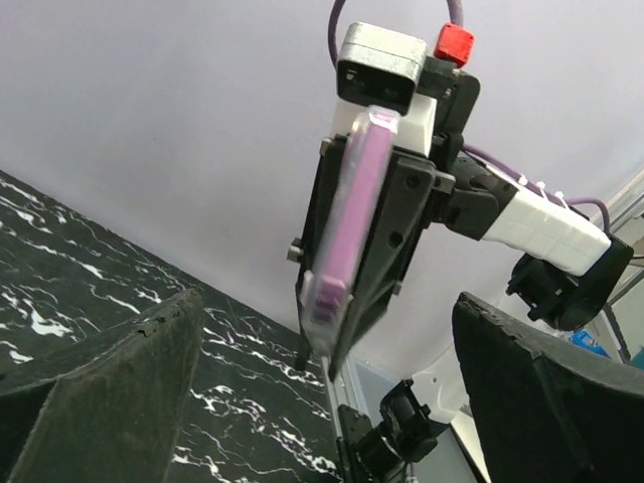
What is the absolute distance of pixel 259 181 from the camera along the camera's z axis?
718 mm

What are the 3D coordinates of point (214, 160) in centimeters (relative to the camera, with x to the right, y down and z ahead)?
(-16.8, -12.7, 69.1)

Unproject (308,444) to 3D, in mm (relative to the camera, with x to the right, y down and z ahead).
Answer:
(-18, 282, 601)

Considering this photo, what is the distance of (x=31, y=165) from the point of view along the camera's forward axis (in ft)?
2.120

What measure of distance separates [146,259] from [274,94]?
322mm

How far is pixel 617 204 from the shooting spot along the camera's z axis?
0.829 meters

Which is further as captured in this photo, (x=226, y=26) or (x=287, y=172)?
(x=287, y=172)

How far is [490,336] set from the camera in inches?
4.33

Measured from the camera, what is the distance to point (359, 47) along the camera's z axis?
21.5cm

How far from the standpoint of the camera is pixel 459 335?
137mm

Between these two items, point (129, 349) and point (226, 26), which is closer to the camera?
point (129, 349)

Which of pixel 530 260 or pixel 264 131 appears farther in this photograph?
pixel 264 131

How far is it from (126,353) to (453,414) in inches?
22.02

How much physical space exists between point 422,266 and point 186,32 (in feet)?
1.878

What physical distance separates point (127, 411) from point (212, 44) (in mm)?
624

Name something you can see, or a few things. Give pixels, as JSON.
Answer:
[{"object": "phone", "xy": [351, 216]}]

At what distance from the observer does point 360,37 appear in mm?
216

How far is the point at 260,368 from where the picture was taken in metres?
0.660
